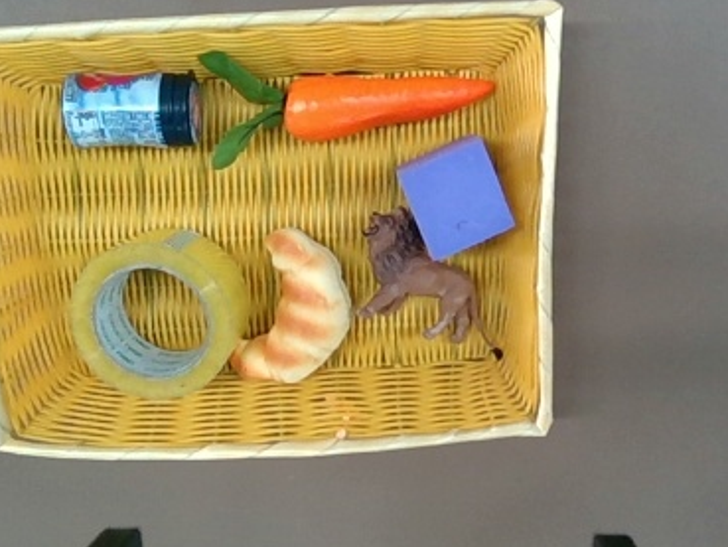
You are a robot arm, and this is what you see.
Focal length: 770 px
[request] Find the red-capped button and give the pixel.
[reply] No red-capped button in this image
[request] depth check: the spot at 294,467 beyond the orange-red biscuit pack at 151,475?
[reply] No orange-red biscuit pack in view
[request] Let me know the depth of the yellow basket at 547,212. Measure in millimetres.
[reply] 489
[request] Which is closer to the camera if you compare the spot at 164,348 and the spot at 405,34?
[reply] spot at 405,34
